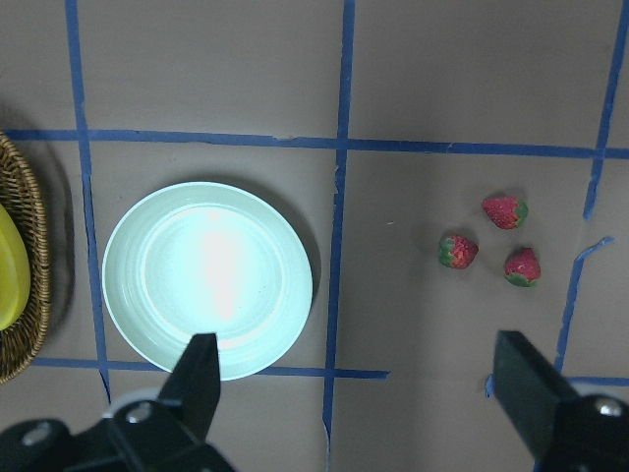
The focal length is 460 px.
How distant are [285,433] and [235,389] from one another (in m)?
0.075

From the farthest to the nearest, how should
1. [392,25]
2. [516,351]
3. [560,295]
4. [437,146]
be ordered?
1. [560,295]
2. [437,146]
3. [392,25]
4. [516,351]

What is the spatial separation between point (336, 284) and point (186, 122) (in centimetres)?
20.9

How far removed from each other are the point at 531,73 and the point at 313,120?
197 millimetres

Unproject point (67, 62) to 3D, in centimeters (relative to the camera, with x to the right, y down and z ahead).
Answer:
(-22.5, -15.1, 40.5)

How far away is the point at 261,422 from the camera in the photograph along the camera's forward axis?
1.644 ft

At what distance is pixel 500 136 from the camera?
42.0 centimetres

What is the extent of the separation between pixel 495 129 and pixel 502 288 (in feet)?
0.516

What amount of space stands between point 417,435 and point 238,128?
0.375m

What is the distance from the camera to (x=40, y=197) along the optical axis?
1.327 ft

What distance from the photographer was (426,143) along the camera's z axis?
0.422 meters

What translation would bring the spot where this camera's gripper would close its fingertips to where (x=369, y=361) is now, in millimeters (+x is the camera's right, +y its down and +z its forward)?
(37, 95, 322)

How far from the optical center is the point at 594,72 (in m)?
0.405

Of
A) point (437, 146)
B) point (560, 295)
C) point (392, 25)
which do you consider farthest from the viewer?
point (560, 295)

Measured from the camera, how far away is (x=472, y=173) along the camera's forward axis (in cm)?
42.9

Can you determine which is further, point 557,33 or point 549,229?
point 549,229

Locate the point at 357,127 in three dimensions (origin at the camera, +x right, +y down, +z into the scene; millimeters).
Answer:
(32, -97, 418)

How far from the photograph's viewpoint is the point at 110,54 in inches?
15.87

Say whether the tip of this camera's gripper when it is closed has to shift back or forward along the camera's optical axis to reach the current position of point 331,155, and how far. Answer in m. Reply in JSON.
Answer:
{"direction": "forward", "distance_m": 0.266}

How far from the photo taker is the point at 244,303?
0.456 m

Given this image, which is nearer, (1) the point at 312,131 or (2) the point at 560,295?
(1) the point at 312,131

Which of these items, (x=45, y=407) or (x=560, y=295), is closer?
(x=560, y=295)

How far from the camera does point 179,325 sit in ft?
1.514

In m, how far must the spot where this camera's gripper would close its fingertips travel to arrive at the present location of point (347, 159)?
0.288

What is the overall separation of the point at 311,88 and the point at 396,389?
12.54 inches

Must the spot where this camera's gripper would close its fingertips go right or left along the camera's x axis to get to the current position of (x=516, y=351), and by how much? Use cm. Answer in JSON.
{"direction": "right", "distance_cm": 4.3}

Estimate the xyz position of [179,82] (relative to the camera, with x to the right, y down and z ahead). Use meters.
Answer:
(-0.127, -0.135, 0.409)
